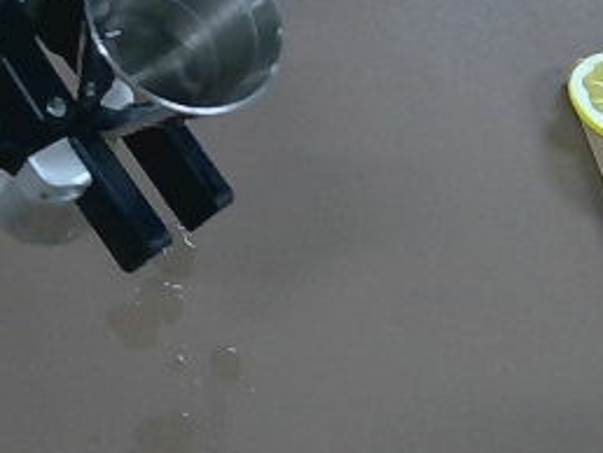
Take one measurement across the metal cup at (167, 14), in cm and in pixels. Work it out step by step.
Real span ≈ 4.6 cm
Edge pixels: (87, 14), (276, 14)
Apparent span = 276 - 87 = 189 px
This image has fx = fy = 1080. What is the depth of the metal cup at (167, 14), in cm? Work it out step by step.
Depth = focal length * real span / apparent span = 1080 * 4.6 / 189 = 26.3 cm
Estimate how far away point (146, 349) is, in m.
0.44
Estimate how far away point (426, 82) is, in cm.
54.1
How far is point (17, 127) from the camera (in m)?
0.27
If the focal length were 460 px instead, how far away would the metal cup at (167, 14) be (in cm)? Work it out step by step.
Depth = focal length * real span / apparent span = 460 * 4.6 / 189 = 11.2 cm
